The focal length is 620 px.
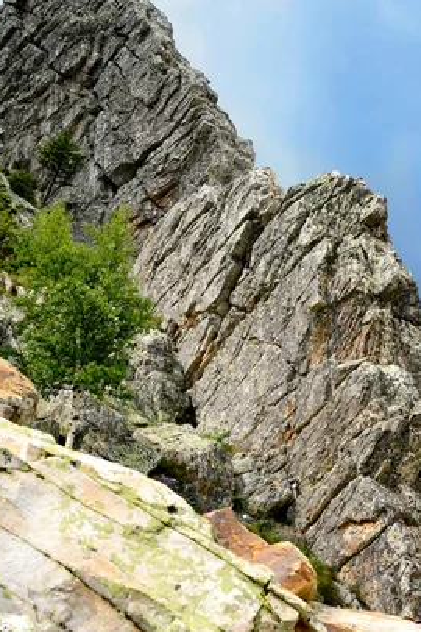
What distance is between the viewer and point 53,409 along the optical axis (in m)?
34.0

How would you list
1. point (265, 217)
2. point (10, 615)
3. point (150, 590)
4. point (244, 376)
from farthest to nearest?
1. point (265, 217)
2. point (244, 376)
3. point (150, 590)
4. point (10, 615)

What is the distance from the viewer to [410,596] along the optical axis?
121 feet

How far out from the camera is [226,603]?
40.5 ft

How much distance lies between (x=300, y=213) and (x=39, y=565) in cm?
5227

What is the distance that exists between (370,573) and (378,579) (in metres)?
0.61

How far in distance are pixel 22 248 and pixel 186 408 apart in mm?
19251

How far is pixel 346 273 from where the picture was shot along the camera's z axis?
55.2 m

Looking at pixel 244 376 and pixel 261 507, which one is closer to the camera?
pixel 261 507

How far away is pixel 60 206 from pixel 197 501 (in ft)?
97.5

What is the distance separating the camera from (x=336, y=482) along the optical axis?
144 feet

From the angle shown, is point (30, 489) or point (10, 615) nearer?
point (10, 615)

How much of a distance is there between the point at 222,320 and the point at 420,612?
3126 cm

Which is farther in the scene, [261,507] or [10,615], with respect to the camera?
[261,507]

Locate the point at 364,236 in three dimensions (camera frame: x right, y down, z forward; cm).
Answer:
(1467, -760, 5885)

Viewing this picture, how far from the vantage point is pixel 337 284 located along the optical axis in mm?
54992

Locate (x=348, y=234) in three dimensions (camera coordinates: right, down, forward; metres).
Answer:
(13.19, -7.75, 58.91)

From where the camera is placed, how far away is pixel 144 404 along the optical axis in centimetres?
5055

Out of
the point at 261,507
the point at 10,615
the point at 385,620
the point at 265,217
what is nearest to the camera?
the point at 10,615

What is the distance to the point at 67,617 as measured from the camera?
11512mm

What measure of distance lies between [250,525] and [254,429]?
11.8 m

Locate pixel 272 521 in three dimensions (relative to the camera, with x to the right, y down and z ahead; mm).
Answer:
(4158, 13863, 41613)

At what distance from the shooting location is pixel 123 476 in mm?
15037
